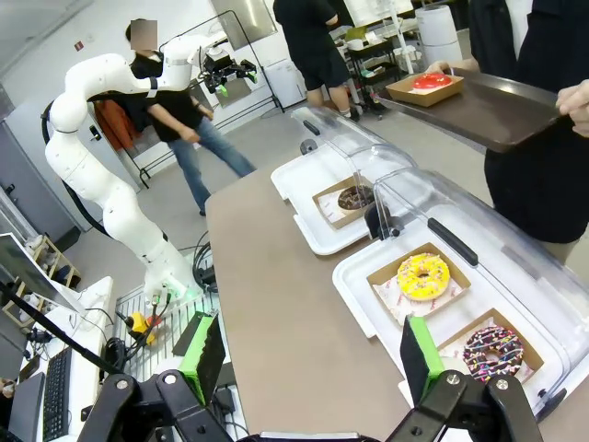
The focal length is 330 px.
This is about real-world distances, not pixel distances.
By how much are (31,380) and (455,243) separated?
1370 mm

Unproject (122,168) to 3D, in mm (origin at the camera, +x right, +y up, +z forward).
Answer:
(-2106, 738, 3679)

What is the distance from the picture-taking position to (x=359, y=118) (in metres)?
3.174

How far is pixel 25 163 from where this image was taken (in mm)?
3032

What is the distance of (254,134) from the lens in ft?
11.992

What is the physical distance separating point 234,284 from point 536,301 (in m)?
0.635

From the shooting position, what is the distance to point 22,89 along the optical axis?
2.761 metres

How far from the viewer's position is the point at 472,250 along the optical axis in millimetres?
376

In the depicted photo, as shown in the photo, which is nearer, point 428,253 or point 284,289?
point 428,253

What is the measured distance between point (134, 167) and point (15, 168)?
1621mm

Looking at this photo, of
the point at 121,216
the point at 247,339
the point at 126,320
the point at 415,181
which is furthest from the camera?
the point at 126,320

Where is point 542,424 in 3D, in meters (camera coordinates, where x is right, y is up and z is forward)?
(0.340, -0.269, 0.308)

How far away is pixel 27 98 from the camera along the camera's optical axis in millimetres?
2835

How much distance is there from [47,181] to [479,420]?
456.4 centimetres

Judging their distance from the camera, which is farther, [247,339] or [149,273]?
[149,273]

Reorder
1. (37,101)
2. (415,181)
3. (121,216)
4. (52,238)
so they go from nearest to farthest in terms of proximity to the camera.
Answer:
(415,181) → (121,216) → (37,101) → (52,238)

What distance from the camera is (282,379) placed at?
54.6 centimetres

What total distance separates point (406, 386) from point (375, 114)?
306.4 centimetres

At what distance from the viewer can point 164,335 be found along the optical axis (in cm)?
94.8

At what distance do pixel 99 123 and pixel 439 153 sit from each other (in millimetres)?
3652

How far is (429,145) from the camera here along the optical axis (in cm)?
239.6

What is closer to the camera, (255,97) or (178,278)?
(178,278)

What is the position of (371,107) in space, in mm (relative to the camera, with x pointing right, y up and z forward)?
(760, 1215, 3127)
